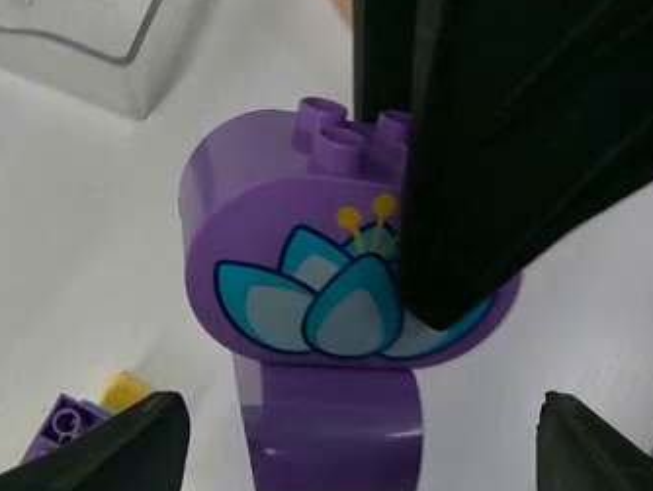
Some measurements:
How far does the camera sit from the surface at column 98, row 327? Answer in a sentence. The surface at column 98, row 327 lies at roughly 36 cm from the camera.
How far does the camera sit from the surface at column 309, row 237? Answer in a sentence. The surface at column 309, row 237 lies at roughly 13 cm from the camera.
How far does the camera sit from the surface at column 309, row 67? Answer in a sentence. The surface at column 309, row 67 lies at roughly 40 cm from the camera.
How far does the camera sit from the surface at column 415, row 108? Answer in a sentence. The surface at column 415, row 108 lies at roughly 12 cm from the camera.
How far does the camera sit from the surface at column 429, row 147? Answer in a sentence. The surface at column 429, row 147 lies at roughly 12 cm from the camera.
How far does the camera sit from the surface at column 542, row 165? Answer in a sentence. The surface at column 542, row 165 lies at roughly 12 cm from the camera.
